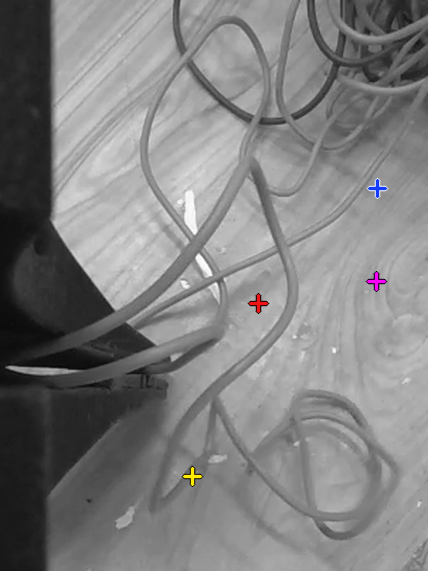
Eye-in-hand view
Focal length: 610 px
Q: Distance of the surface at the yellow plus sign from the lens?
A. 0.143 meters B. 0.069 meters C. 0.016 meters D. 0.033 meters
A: A
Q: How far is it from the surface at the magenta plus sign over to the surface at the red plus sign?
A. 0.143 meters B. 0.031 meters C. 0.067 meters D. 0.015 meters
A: B
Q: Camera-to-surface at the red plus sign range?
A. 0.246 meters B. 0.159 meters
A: B
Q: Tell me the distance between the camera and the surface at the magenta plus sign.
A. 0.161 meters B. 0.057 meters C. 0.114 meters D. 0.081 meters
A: A
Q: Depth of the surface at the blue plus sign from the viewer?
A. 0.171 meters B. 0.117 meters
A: A
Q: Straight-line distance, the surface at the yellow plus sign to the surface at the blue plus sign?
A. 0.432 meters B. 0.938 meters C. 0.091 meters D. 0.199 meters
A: C
